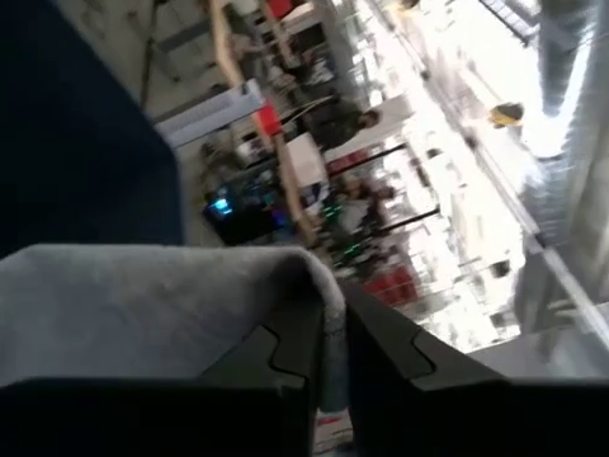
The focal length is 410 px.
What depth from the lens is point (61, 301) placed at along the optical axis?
10.7 centimetres

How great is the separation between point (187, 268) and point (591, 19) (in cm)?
320.9

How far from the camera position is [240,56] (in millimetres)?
2687

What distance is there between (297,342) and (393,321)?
0.020 metres

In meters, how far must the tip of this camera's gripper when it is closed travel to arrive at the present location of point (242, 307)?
0.020

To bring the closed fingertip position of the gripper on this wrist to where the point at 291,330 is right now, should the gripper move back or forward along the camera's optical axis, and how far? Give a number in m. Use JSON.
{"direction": "back", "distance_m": 0.037}

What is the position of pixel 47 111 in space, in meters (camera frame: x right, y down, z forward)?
(-0.246, -0.113, 0.379)

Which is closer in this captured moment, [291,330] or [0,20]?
[291,330]

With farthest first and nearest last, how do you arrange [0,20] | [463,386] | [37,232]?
[37,232], [0,20], [463,386]

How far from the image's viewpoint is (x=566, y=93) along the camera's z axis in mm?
2920

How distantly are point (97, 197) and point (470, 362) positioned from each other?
46.8cm

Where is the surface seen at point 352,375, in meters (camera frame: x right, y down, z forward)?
(0.010, 0.031, 0.087)

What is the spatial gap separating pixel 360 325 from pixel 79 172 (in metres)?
0.444

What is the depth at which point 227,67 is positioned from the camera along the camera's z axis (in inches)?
96.60

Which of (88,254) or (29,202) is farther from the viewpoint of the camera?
(29,202)

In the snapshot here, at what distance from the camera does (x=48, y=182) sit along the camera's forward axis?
43.2 cm

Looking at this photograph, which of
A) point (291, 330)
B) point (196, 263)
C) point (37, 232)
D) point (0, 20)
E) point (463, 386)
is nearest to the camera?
point (463, 386)

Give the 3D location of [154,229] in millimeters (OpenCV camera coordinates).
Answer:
(-151, 1, 405)

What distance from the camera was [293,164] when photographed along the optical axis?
3463 mm

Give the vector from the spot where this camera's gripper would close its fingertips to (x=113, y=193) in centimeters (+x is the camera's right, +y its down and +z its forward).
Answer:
(-21.7, -5.8, 33.6)

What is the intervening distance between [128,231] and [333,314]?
37.1 cm

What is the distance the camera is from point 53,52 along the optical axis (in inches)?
13.49

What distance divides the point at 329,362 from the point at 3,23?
390mm

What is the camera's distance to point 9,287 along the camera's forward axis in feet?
0.350

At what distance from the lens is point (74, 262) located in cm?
10.5

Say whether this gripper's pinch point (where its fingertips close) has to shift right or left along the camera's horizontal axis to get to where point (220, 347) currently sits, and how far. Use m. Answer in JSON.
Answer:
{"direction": "left", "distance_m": 0.026}

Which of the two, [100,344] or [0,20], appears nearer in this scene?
[100,344]
